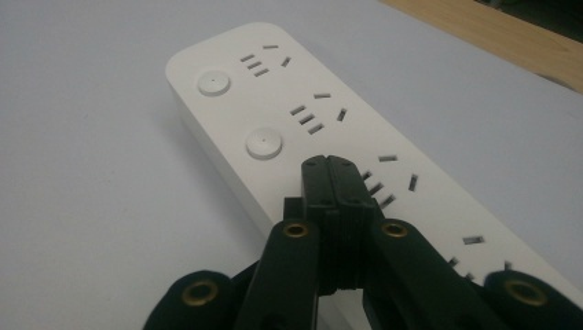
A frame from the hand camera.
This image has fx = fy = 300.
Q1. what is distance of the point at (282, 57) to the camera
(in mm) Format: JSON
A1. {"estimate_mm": 147}

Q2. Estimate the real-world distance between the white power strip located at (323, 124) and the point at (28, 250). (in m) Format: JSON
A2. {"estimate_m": 0.14}

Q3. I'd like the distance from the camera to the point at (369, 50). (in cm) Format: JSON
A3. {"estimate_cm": 20}

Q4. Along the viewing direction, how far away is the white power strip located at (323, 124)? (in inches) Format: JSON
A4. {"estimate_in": 5}

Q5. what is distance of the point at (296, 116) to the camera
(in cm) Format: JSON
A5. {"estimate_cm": 13}

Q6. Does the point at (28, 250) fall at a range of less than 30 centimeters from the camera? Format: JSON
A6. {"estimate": true}

